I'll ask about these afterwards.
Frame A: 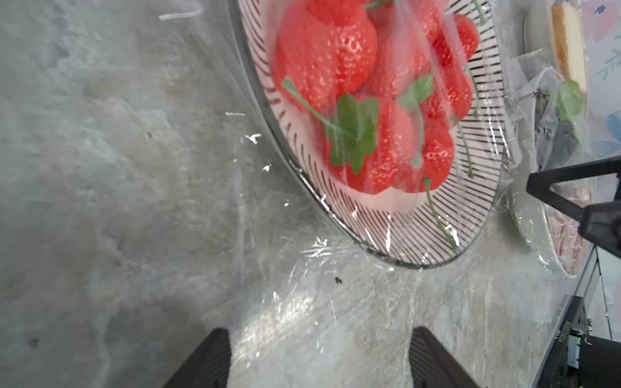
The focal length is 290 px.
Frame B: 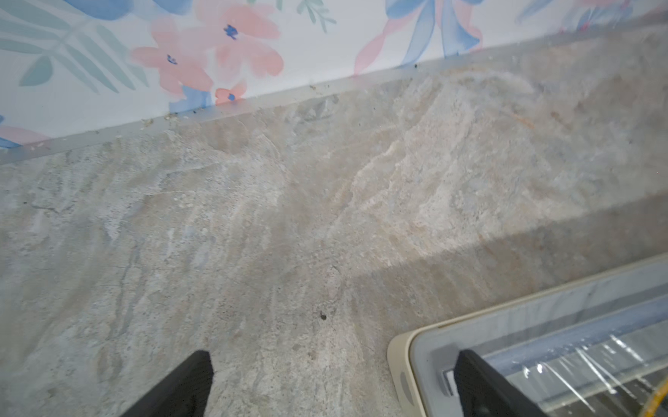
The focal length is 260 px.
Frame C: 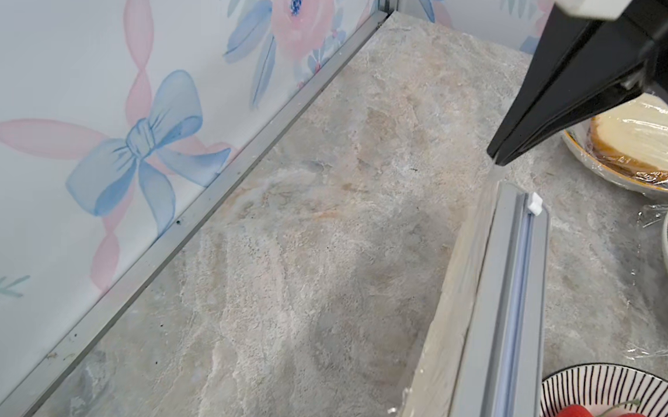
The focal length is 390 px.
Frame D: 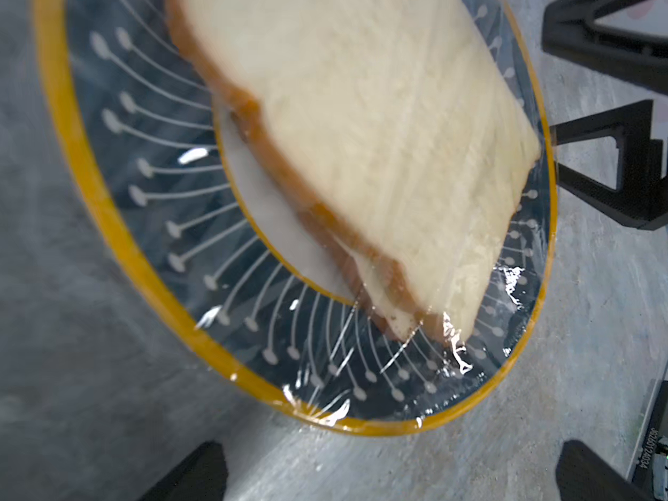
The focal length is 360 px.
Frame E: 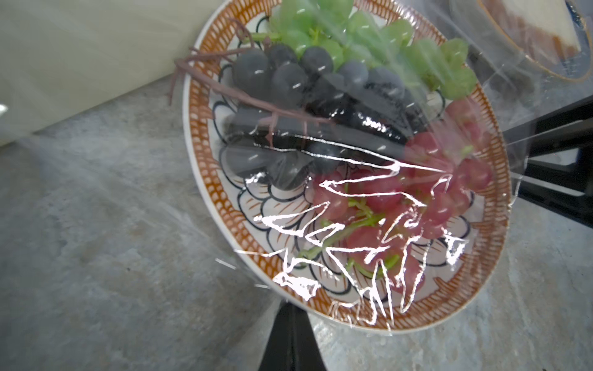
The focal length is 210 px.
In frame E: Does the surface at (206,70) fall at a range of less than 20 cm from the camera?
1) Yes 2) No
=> 1
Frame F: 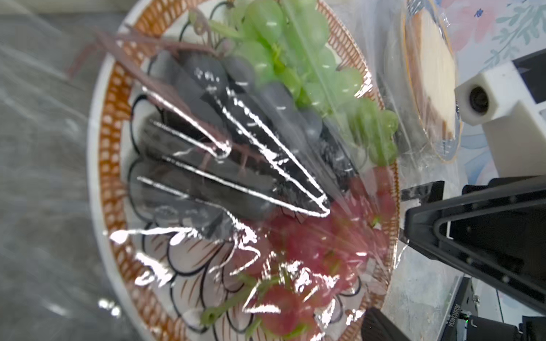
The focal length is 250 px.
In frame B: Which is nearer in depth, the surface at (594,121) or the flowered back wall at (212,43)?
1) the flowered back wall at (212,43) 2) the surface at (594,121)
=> 1
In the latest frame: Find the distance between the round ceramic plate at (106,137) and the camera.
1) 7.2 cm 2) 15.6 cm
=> 1
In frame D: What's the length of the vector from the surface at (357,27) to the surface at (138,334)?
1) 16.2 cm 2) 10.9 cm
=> 2
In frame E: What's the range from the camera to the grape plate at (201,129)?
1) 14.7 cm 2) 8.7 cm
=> 2
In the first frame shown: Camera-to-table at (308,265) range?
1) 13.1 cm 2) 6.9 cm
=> 1
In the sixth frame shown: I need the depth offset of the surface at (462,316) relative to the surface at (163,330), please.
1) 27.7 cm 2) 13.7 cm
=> 1
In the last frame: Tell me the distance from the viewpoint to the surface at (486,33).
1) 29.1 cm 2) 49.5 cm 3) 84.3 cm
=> 2
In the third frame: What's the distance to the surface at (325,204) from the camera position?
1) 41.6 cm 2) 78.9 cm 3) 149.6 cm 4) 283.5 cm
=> 1
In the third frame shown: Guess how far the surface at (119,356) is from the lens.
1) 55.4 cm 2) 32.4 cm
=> 2
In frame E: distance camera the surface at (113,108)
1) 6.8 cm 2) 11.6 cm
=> 2
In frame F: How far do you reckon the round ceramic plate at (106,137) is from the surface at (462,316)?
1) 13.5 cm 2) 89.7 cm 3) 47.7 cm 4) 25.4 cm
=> 3
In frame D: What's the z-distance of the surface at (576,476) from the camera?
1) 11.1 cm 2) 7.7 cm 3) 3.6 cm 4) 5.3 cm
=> 2
